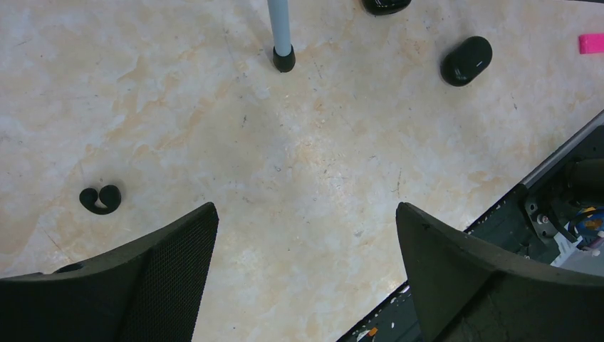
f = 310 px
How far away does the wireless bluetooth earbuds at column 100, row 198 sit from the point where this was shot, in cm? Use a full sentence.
From the viewpoint of this photo, the wireless bluetooth earbuds at column 100, row 198 is 22.7 cm away.
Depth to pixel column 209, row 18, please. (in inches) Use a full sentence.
Relative to the camera, pixel column 209, row 18 sits at a depth of 10.3 in.
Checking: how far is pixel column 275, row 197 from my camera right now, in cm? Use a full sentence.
Pixel column 275, row 197 sits 28.2 cm from the camera.
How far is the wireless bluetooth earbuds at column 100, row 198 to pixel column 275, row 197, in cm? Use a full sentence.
Taking depth into account, the wireless bluetooth earbuds at column 100, row 198 and pixel column 275, row 197 are 13.7 cm apart.
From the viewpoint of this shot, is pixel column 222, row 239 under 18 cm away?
No
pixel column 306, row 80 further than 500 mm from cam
No
